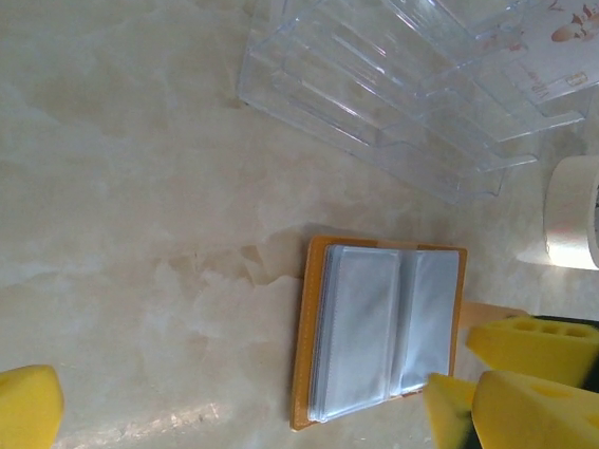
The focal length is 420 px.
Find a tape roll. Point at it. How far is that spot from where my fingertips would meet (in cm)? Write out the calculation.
Where the fingertips would meet: at (267, 390), depth ≈ 9.4 cm
Tape roll: at (577, 216), depth ≈ 38.8 cm
Forward = object depth - fingertip depth = 38.8 - 9.4 = 29.4 cm
Right of the fingertips ≈ 29.5 cm
Down from the fingertips ≈ -5.6 cm
Distance = √(forward² + right² + down²) = √(29.4² + 29.5² + (-5.6)²) = 42.0 cm
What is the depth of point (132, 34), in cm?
16.1
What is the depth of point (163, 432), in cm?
18.0
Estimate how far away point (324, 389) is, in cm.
22.0
